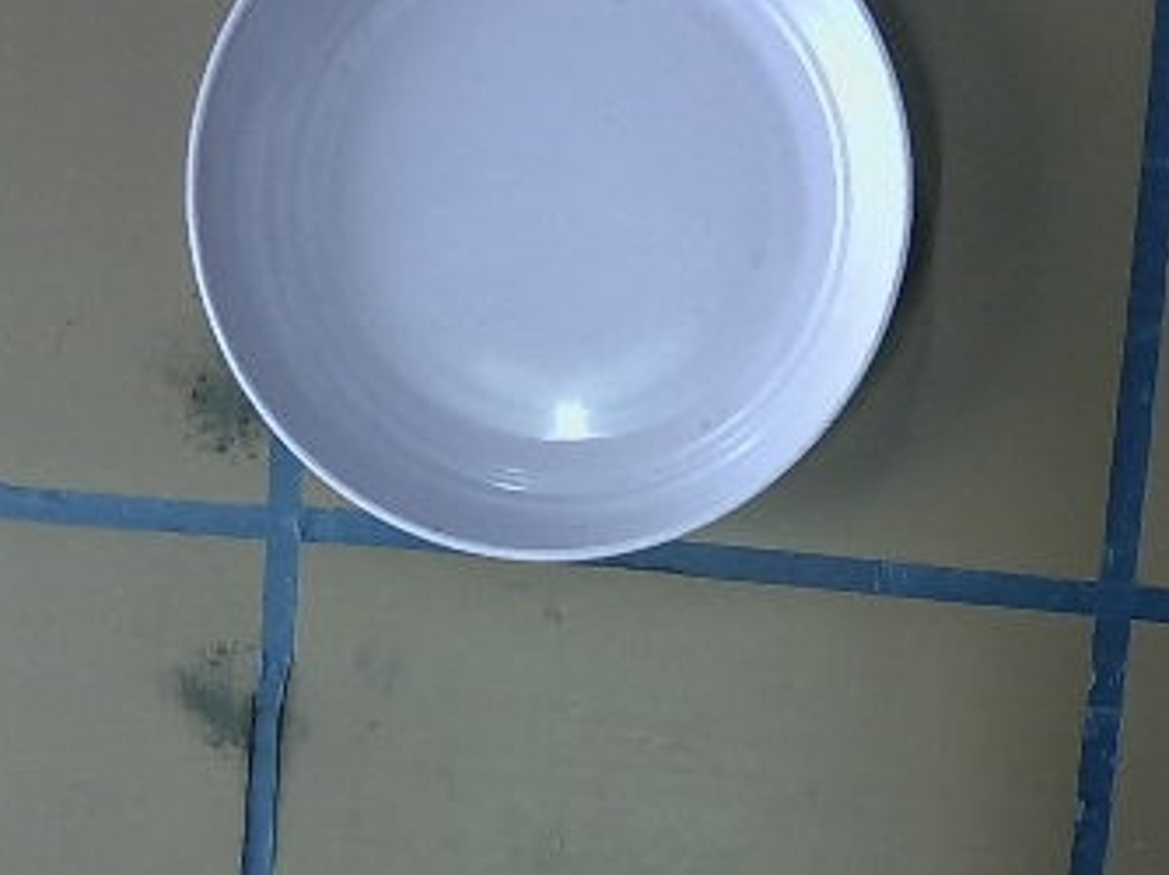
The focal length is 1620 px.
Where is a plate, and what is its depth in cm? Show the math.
Pixel: (547, 166)
Opposite edges: (190, 189), (908, 189)
Apparent size = 908 - 190 = 718 px
Real size: about 19.6 cm
Distance = focal length * real size / apparent size = 1620 * 19.6 / 718 = 44.2 cm
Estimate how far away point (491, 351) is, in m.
0.46
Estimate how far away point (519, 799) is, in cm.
46.9
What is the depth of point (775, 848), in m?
0.46
